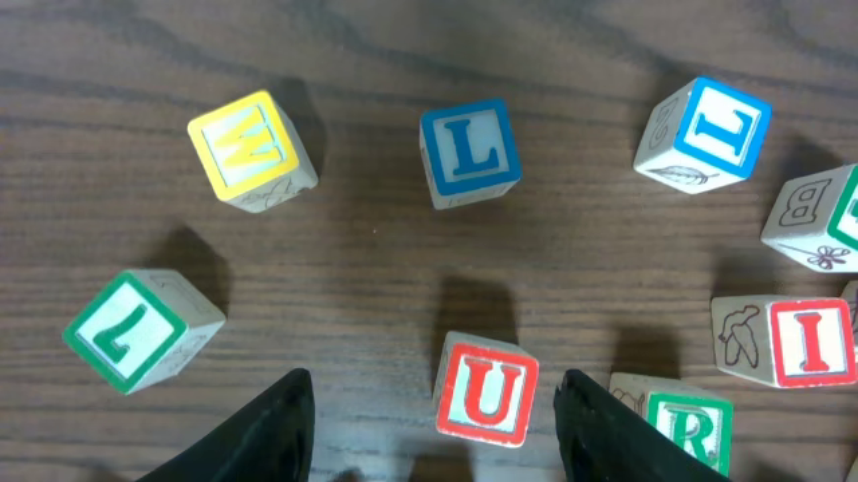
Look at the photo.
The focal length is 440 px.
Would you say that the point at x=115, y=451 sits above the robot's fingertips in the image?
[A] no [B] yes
A
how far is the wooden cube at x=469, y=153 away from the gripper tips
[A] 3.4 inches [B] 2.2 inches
A
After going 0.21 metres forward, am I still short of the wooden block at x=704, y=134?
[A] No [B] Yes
A
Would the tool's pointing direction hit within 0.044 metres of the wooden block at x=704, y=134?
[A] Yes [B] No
B
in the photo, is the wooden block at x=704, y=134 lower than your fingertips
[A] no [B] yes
A
